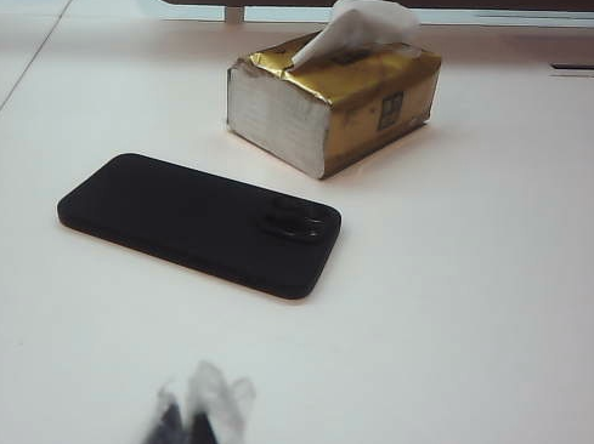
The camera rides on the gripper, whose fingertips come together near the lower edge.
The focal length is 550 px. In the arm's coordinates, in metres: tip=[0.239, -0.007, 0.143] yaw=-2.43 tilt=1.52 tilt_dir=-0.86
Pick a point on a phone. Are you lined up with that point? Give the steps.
Phone: pixel (199, 223)
Going straight down, the gripper lands: below the image
Offset right in the image ≈ -0.014 m
Offset up in the image ≈ 0.207 m
Image right, in the arm's axes = (cos(yaw), sin(yaw)) = (cos(-2.43), sin(-2.43)) = (-0.757, -0.653)
Image up, in the arm's axes = (-sin(yaw), cos(yaw)) = (0.653, -0.757)
Move = offset right × image right + offset up × image up = -0.014 × (-0.757, -0.653) + 0.207 × (0.653, -0.757) = (0.146, -0.148) m
New position = tip + move = (0.239, -0.007) + (0.146, -0.148) = (0.385, -0.155) m
Length of the move = √(0.146² + (-0.148)²) = 0.208 m
Lined up (within 0.02 m)? 0.208 ≥ 0.02, so no
